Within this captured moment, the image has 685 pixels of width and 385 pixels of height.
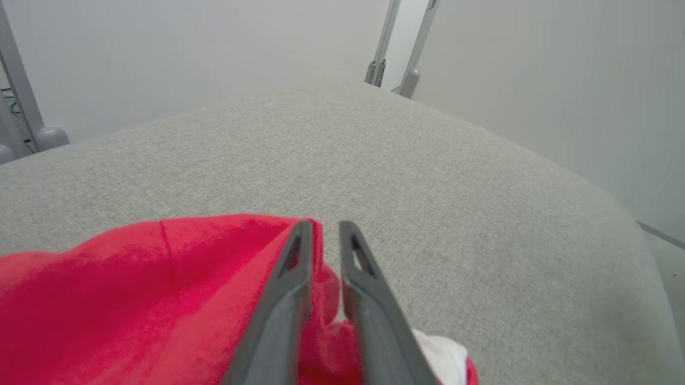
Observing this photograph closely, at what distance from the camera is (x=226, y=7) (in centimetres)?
59.7

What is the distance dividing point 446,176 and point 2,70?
57.9cm

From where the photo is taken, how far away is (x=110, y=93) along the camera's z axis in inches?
20.05

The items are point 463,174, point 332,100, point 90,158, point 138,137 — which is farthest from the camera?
point 332,100

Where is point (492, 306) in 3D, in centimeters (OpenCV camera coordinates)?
(9.9, 7.5, 20.4)

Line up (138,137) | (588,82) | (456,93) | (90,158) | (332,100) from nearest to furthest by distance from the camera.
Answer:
(90,158), (138,137), (332,100), (588,82), (456,93)

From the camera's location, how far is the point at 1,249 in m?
0.152

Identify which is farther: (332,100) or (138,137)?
(332,100)

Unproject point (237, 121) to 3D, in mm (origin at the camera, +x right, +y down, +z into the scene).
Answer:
(-110, -75, 330)

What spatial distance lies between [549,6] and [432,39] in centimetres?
31.4

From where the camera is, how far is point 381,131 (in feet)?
1.275

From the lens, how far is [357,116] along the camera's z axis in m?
0.411

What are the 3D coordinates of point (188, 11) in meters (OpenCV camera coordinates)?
(-0.269, -0.318, 0.545)

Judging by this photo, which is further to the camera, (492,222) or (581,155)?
(581,155)

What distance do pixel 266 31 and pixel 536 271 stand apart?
2.285ft

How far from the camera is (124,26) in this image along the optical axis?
1.565 ft

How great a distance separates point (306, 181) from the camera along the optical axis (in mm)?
259

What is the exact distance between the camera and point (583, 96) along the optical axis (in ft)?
2.519

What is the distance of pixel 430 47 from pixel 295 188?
921 millimetres

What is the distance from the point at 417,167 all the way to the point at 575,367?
20.7 centimetres

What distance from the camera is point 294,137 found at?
32.1 cm

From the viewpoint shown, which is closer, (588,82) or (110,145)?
(110,145)

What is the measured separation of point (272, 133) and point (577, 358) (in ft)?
1.005
